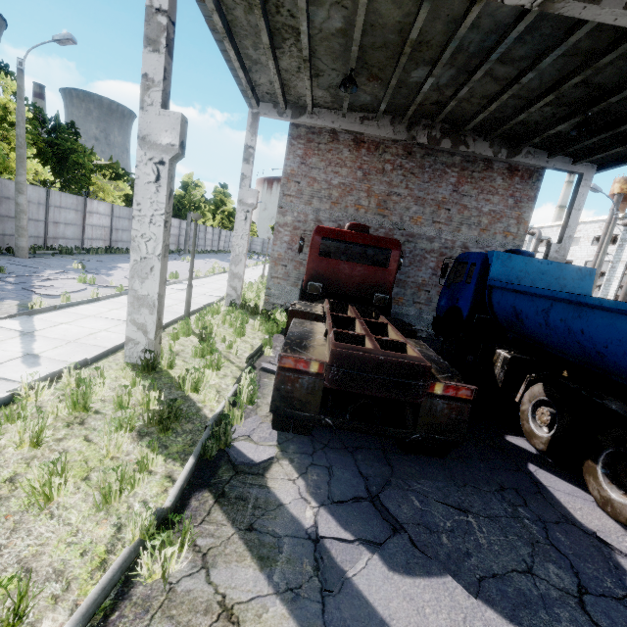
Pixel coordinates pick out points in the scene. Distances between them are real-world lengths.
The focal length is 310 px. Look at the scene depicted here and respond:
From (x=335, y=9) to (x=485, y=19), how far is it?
3.30 meters

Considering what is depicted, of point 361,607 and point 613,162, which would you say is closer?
point 361,607

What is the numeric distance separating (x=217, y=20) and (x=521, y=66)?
770 centimetres

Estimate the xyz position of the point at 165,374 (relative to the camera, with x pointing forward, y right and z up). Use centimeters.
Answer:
(626, -296, -122)

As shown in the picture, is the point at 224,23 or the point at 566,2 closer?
the point at 566,2

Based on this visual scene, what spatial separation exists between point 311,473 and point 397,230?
1138cm

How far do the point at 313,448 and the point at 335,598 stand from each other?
82.1 inches

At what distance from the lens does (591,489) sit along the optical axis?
473 cm

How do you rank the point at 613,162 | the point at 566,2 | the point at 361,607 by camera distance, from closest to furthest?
1. the point at 361,607
2. the point at 566,2
3. the point at 613,162

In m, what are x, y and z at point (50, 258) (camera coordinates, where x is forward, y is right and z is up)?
(17.38, -14.58, 3.07)

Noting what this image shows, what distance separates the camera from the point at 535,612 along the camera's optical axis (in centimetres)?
291

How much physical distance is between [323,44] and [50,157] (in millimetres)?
22986

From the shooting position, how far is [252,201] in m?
12.6

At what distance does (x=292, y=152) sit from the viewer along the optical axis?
1288 centimetres

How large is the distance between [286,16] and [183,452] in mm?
9487

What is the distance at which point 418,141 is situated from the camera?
12.0 m

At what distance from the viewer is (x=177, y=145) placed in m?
5.70

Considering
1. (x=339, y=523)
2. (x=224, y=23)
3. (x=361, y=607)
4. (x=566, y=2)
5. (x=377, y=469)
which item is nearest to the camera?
(x=361, y=607)

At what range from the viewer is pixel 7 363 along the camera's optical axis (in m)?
5.48

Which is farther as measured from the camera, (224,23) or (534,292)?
(224,23)

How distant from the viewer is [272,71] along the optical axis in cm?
923

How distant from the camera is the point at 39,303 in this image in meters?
8.78

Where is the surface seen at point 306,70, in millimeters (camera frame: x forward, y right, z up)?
(9000, -211, 6989)
